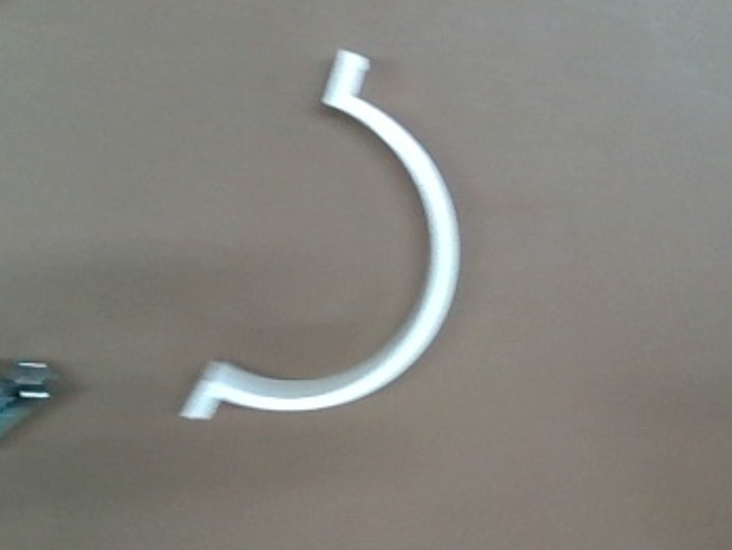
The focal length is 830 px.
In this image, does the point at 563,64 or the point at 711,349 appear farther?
the point at 711,349

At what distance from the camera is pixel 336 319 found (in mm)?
425

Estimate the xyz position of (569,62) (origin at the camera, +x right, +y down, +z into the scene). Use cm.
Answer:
(9.9, -10.2, 40.3)

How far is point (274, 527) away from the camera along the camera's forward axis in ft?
1.47

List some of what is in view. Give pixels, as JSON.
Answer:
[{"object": "half-ring", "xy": [444, 253]}]

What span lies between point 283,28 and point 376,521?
25.9cm

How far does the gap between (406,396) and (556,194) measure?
130 millimetres

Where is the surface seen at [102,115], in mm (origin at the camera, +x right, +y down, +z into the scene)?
(-124, -75, 407)

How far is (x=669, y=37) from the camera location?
0.40 m

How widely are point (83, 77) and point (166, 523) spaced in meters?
0.23

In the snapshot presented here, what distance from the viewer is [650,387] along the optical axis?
1.421 ft

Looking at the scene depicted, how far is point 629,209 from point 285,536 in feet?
0.83

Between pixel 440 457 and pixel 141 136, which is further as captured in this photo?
pixel 440 457

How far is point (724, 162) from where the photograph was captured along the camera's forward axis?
1.350ft

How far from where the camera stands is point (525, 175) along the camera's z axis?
413 millimetres

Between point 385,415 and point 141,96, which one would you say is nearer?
point 141,96

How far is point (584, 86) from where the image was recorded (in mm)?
405

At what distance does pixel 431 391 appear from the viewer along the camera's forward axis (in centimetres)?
43.3
